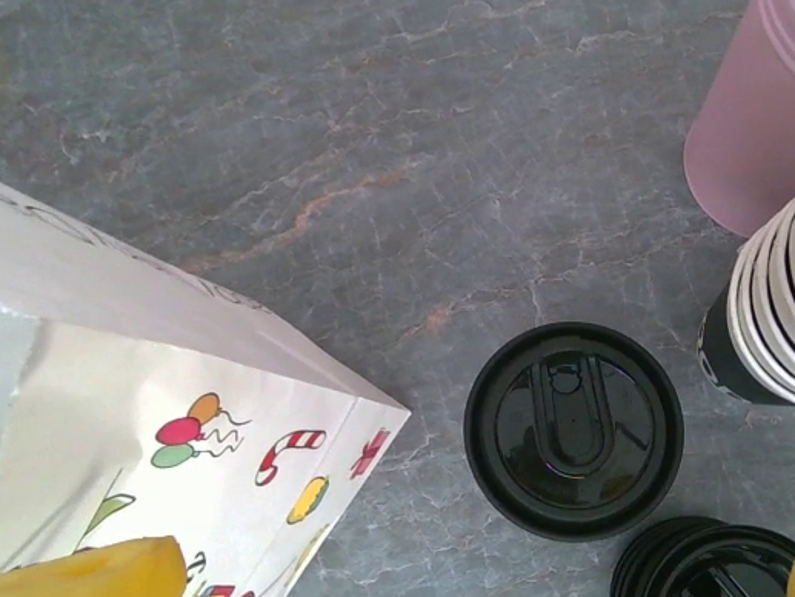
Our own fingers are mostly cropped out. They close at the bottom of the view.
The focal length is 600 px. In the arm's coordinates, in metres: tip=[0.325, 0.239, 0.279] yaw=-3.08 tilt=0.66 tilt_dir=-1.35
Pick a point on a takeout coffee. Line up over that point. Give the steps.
Takeout coffee: at (574, 428)
Going straight down, the gripper lands at: (533, 506)
Offset right in the image: about 0.016 m
Offset up in the image: about 0.029 m
Image right, in the arm's axes = (cos(yaw), sin(yaw)) = (cos(-3.08), sin(-3.08)) = (-0.998, -0.062)
Image up, in the arm's axes = (-sin(yaw), cos(yaw)) = (0.062, -0.998)
Move = offset right * image right + offset up * image up = 0.016 * (-0.998, -0.062) + 0.029 * (0.062, -0.998) = (-0.014, -0.030) m
Goal = tip + move = (0.325, 0.239) + (-0.014, -0.030) = (0.311, 0.209) m
Length of the move = sqrt((-0.014)^2 + (-0.030)^2) = 0.033 m
Lined up already (within 0.02 m)? 0.033 >= 0.02, so no
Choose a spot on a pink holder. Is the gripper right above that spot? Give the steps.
Pink holder: at (774, 117)
Going straight down, the gripper lands at: (533, 506)
Offset right in the image: about 0.107 m
Offset up in the image: about 0.166 m
Image right, in the arm's axes = (cos(yaw), sin(yaw)) = (cos(-3.08), sin(-3.08)) = (-0.998, -0.062)
Image up, in the arm's axes = (-sin(yaw), cos(yaw)) = (0.062, -0.998)
Move = offset right * image right + offset up * image up = 0.107 * (-0.998, -0.062) + 0.166 * (0.062, -0.998) = (-0.096, -0.172) m
Goal = tip + move = (0.325, 0.239) + (-0.096, -0.172) = (0.229, 0.067) m
Length of the move = sqrt((-0.096)^2 + (-0.172)^2) = 0.197 m
Lined up (within 0.02 m)? 0.197 >= 0.02, so no
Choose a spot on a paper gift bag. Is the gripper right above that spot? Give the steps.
Paper gift bag: at (143, 425)
Going straight down, the gripper lands at: (533, 506)
Offset right in the image: about -0.082 m
Offset up in the image: about 0.024 m
Image right, in the arm's axes = (cos(yaw), sin(yaw)) = (cos(-3.08), sin(-3.08)) = (-0.998, -0.062)
Image up, in the arm's axes = (-sin(yaw), cos(yaw)) = (0.062, -0.998)
Move = offset right * image right + offset up * image up = -0.082 * (-0.998, -0.062) + 0.024 * (0.062, -0.998) = (0.083, -0.019) m
Goal = tip + move = (0.325, 0.239) + (0.083, -0.019) = (0.408, 0.220) m
Length of the move = sqrt(0.083^2 + (-0.019)^2) = 0.085 m
Lined up (within 0.02 m)? 0.085 >= 0.02, so no
